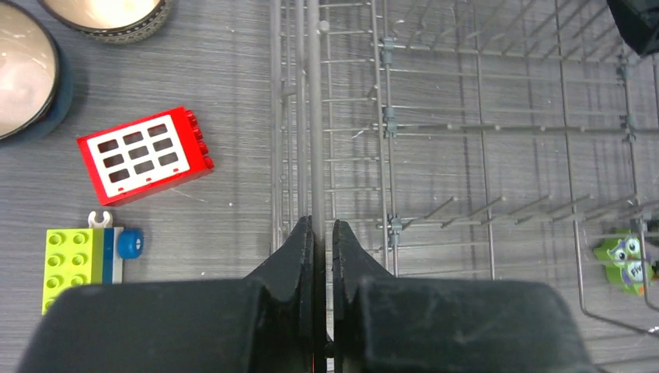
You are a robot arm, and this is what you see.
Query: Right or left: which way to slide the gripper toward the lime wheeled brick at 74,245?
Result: left
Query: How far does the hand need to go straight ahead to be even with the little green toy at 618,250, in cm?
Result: about 11.9 cm
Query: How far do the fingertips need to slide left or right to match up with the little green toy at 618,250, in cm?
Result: right by 35.4 cm
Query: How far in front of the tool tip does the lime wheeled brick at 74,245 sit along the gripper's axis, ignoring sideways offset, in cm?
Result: about 4.7 cm
